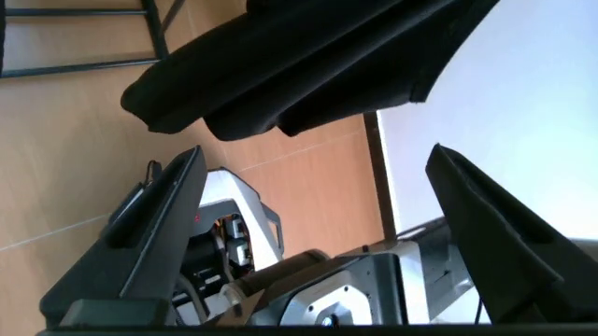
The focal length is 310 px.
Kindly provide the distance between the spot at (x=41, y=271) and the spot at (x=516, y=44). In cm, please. 165.0 centimetres
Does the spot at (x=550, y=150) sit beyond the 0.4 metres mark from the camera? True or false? true
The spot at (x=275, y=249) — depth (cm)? 103.6 centimetres
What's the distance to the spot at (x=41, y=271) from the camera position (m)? 0.862 metres
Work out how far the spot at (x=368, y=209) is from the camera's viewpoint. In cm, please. 165.3 centimetres
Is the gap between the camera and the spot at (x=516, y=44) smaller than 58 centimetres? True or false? false
